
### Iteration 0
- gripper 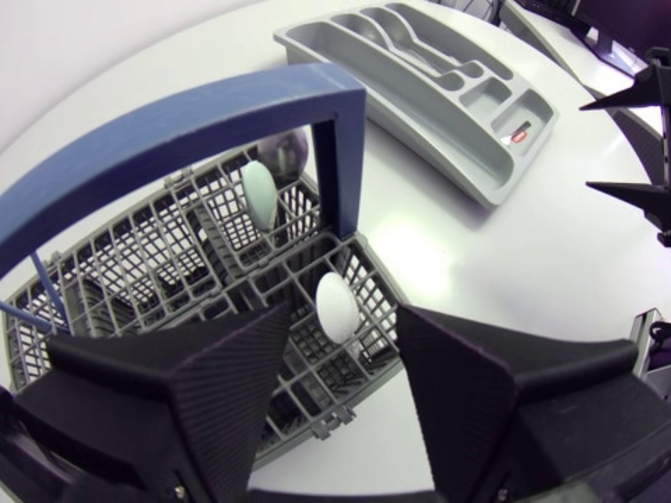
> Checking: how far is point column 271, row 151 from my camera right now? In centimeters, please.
15.9
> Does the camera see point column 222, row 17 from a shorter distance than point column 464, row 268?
No.

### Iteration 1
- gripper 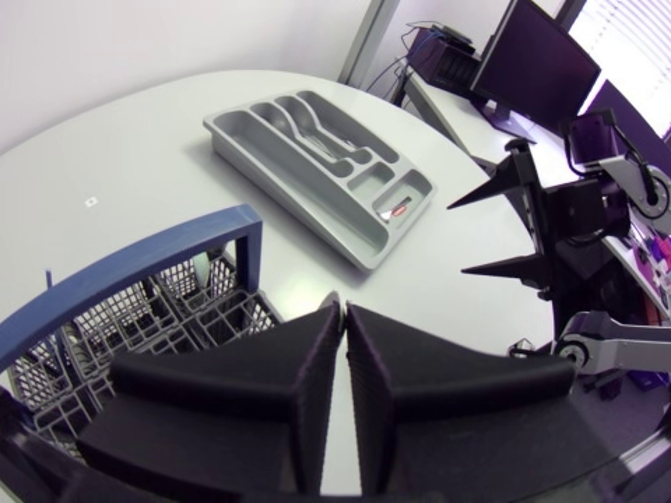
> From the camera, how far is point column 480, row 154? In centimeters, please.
87.3
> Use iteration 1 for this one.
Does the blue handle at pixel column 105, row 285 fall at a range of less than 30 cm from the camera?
Yes.
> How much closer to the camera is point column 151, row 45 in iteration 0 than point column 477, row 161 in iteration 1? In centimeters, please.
42.8
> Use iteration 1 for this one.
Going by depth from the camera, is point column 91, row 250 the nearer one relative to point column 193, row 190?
Yes.
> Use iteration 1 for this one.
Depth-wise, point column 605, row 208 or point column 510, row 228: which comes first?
point column 605, row 208
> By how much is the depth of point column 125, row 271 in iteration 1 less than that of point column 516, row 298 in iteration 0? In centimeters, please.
15.5
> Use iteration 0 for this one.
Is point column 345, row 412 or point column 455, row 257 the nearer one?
point column 345, row 412
